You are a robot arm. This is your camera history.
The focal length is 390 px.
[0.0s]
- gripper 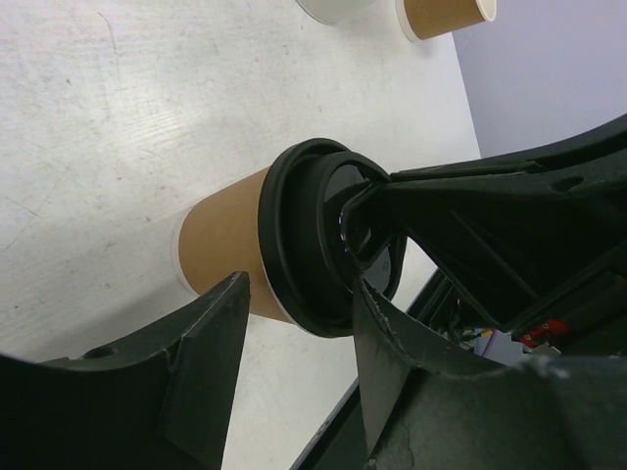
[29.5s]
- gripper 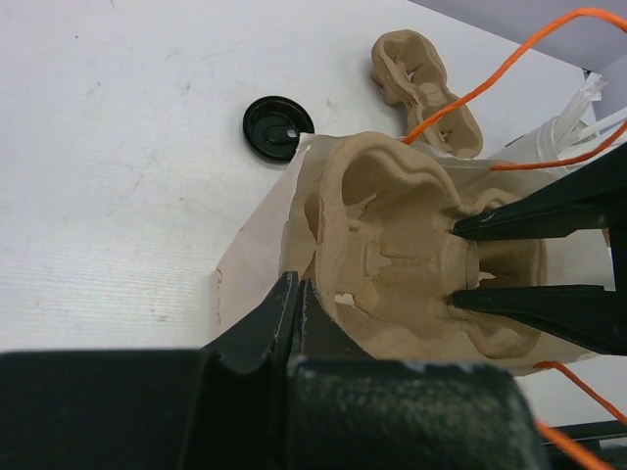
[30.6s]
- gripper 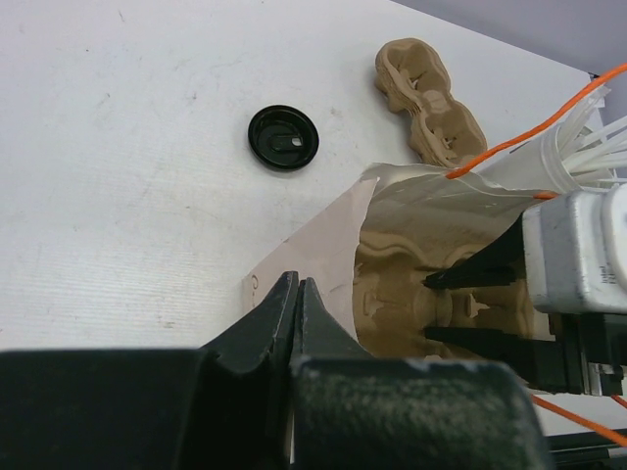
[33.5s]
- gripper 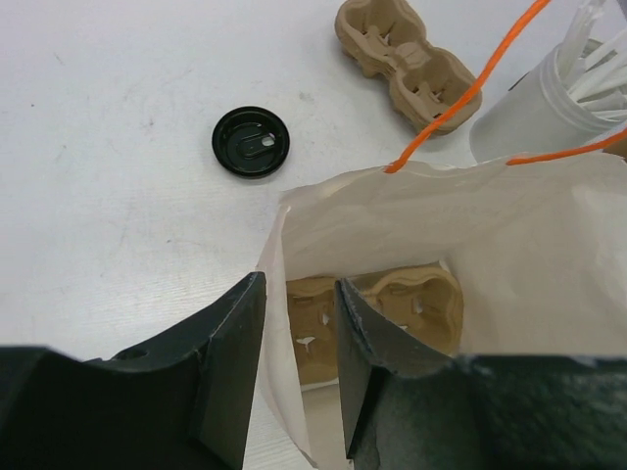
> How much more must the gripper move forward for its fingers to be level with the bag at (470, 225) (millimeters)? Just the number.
134
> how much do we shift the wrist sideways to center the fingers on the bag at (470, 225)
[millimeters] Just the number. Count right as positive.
+137
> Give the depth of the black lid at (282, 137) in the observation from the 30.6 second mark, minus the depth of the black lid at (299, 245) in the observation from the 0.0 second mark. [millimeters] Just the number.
356
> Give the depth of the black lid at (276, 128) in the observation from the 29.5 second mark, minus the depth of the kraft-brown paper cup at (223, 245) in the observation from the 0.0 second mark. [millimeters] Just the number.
318
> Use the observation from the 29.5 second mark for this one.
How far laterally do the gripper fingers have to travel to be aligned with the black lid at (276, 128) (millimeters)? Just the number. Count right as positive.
-44
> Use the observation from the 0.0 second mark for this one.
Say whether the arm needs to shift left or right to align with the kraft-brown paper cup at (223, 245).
left
